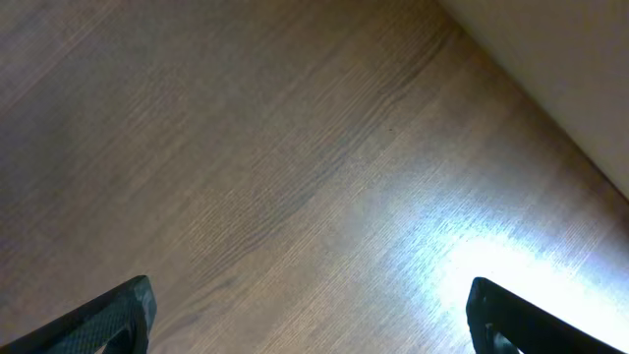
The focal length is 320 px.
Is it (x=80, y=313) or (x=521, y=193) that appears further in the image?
(x=521, y=193)

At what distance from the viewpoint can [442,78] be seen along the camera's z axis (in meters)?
0.354

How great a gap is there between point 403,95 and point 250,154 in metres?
0.178

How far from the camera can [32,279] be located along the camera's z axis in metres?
0.307

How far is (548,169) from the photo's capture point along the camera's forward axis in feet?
1.202

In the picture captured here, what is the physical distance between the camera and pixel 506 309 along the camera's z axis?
7.6 cm

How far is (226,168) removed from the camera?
32.8 cm

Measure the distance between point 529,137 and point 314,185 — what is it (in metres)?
0.256

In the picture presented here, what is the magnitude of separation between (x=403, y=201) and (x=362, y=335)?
0.151 meters

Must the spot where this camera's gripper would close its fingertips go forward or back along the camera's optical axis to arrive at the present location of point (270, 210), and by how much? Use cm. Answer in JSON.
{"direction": "forward", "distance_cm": 23.8}

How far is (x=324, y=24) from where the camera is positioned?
1.120 ft

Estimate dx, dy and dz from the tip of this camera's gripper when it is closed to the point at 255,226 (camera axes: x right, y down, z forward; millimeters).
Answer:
(-58, 18, 236)

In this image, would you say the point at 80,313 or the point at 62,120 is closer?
the point at 80,313

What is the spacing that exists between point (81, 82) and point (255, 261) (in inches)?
9.85

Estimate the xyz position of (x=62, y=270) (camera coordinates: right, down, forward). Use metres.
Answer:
(-0.245, 0.093, 0.310)

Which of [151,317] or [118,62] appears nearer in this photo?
[151,317]

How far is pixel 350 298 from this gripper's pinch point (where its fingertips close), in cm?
26.7

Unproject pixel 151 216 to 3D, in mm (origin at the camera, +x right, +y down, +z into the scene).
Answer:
(-161, 41, 320)

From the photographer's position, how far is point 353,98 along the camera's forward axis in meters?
0.343

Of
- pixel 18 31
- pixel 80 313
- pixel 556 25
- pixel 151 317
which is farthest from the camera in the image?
pixel 18 31

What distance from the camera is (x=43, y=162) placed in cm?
31.0

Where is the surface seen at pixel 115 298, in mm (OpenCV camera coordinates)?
(-48, 30, 77)

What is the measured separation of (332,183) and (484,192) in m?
0.173

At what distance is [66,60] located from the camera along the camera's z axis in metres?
0.314

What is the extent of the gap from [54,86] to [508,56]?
1.540 ft

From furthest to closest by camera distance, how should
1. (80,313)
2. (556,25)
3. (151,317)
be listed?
(556,25)
(151,317)
(80,313)

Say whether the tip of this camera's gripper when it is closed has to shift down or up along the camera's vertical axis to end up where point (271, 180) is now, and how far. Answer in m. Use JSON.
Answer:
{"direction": "up", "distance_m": 0.030}
